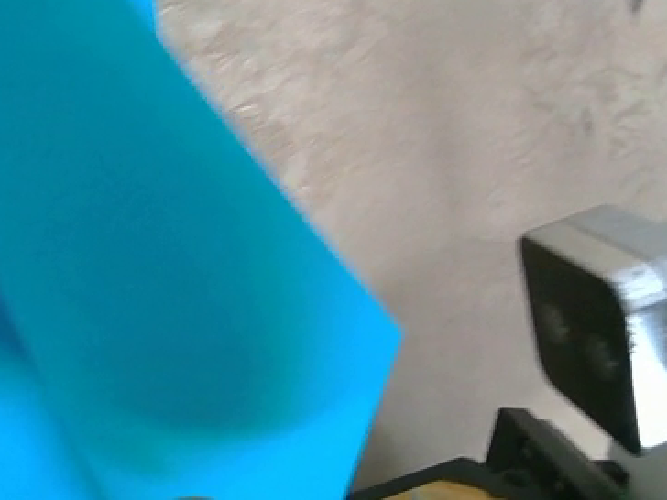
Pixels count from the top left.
- the spot at pixel (13,372) depth from viewpoint: 4.4 in
- depth at the spot at pixel (426,8): 7.7 in
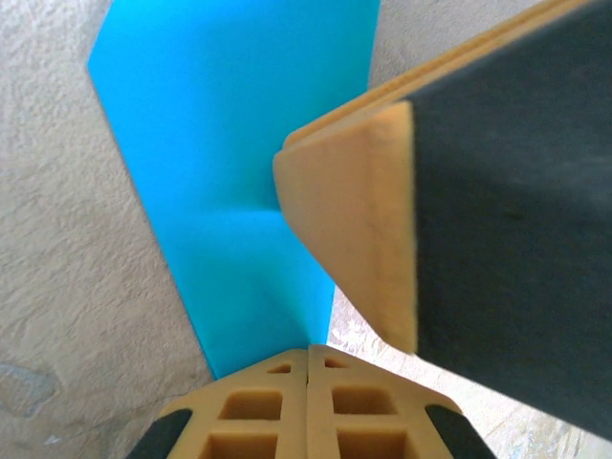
- the spot at pixel (249,147) depth from viewpoint: 3.0 in
- depth at the spot at pixel (154,131): 2.6 in
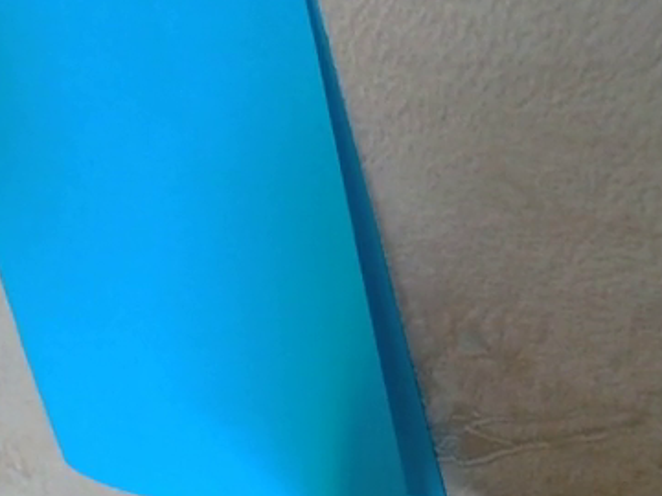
- the spot at pixel (661,333) depth from viewpoint: 2.7 in
- depth at the spot at pixel (651,83): 2.4 in
